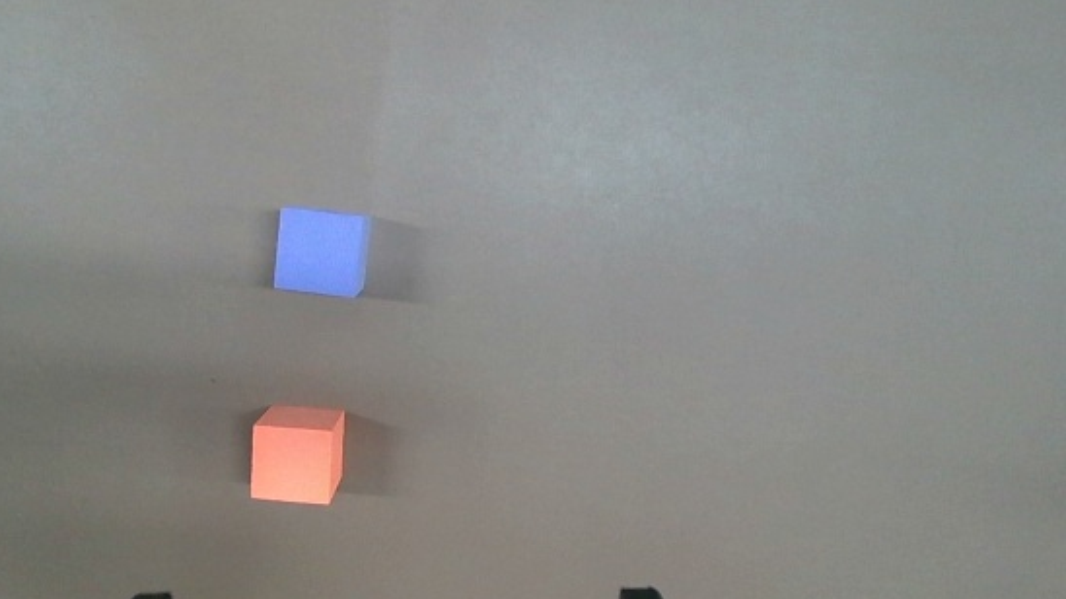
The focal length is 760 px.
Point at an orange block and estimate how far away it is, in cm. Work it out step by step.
Pixel: (298, 442)
Opposite edges: (294, 500), (300, 407)
Size in pixels = √((300 − 294)² + (500 − 407)²) = 93 px
Real size ≈ 7.5 cm
Depth = focal length × real size / size in pixels = 760 × 7.5 / 93 = 61.3 cm
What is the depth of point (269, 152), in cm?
59.0
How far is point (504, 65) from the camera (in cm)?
57.1
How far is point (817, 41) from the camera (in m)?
0.561
